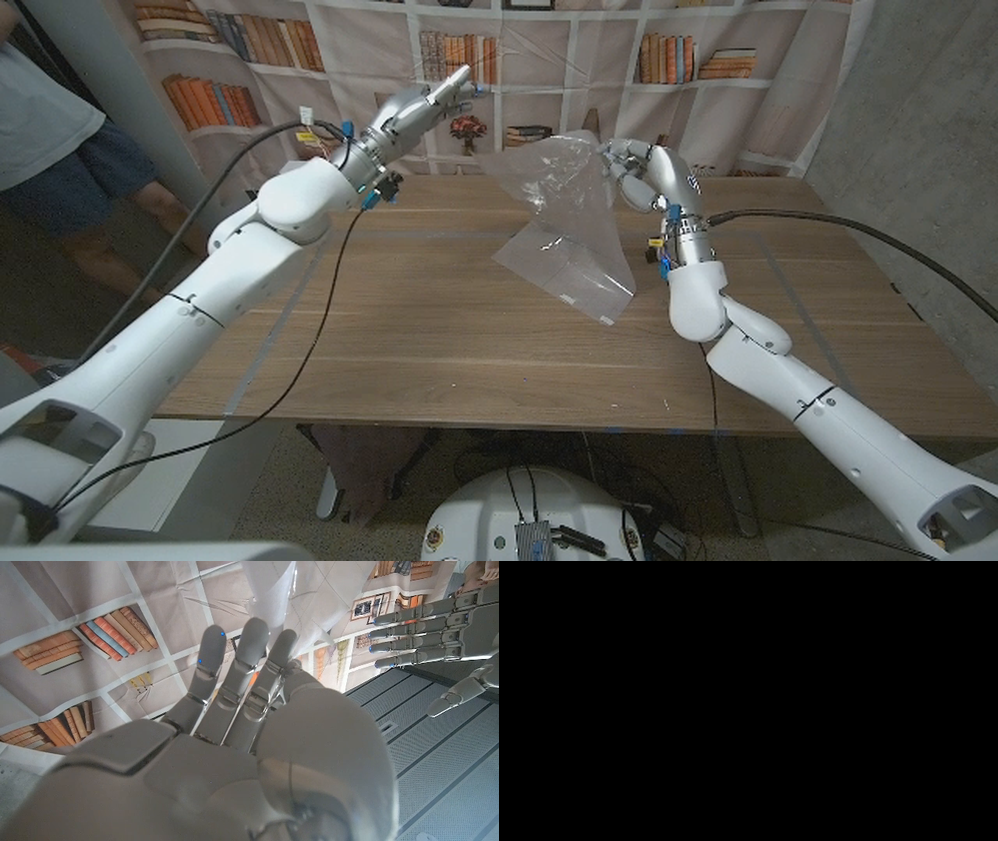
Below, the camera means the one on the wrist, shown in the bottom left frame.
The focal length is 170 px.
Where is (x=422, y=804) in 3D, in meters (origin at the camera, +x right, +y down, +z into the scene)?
(1.055, 0.557, 1.073)

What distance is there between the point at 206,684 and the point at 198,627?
0.467 m

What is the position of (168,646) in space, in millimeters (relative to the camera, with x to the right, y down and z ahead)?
(-246, -164, 503)

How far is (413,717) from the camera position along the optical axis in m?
1.544

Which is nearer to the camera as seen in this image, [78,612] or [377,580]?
[78,612]

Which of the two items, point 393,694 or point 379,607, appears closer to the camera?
point 379,607

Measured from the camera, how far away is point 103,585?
15.44 inches

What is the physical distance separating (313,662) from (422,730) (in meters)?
1.387

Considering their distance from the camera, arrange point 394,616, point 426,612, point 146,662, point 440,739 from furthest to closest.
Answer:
1. point 440,739
2. point 146,662
3. point 394,616
4. point 426,612

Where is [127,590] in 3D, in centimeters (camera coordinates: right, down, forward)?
(-29.9, -25.7, 41.4)

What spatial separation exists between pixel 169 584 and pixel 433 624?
0.539m

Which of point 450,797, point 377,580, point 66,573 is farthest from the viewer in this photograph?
point 450,797

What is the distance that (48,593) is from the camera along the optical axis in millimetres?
367

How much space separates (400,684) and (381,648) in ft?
6.775

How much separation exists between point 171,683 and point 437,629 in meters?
0.614

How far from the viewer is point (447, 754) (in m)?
1.270

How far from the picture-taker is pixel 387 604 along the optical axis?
0.730 m

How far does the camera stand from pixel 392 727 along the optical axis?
1504 mm

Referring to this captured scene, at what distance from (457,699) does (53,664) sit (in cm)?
79.0

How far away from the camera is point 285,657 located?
0.119m

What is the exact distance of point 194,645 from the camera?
0.529 meters

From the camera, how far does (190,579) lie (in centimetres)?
44.8
